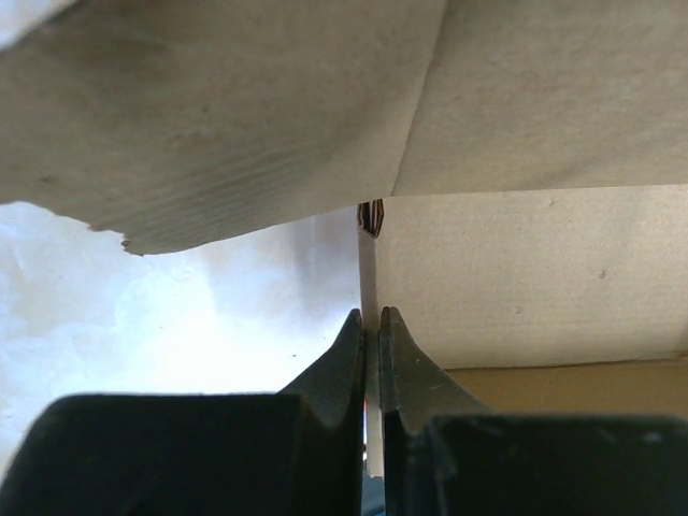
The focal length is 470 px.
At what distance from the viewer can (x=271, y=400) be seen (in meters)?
0.033

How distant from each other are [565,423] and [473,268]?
0.523 ft

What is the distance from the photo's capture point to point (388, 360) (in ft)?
0.333

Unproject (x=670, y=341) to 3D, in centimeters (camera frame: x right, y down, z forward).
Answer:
(15.6, 4.0, 21.0)

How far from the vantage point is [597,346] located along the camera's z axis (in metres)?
0.209

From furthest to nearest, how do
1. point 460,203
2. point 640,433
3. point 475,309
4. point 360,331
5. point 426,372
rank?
point 475,309, point 460,203, point 360,331, point 426,372, point 640,433

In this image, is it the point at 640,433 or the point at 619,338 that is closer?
the point at 640,433

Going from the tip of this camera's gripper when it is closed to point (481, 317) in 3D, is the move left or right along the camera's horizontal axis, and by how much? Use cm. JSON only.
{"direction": "right", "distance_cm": 4.9}

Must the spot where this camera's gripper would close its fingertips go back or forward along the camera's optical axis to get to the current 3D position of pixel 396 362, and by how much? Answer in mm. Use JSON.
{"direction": "back", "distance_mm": 49}

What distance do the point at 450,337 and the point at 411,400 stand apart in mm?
129

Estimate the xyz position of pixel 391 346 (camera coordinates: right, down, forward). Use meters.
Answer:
(0.012, 0.021, 0.111)

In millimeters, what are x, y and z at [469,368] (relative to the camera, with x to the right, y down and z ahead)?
(58, 51, 212)

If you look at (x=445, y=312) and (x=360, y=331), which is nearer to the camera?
(x=360, y=331)

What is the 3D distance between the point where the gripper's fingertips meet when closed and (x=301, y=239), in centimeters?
5.8

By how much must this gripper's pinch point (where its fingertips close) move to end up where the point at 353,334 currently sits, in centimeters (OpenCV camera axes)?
(-0.8, 0.1, -2.8)

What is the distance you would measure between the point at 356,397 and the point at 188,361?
13.8 cm

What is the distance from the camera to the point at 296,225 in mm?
189

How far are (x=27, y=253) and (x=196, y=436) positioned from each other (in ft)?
0.517

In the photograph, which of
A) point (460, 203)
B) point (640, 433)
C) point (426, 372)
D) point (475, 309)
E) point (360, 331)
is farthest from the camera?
point (475, 309)

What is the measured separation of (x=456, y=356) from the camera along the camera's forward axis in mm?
208

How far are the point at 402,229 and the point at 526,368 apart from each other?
95 mm

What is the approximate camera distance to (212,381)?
0.208m

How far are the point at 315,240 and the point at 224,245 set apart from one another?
37mm

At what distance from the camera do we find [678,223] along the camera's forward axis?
7.20 inches

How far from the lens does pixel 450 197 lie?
0.174m

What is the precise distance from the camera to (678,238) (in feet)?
0.610
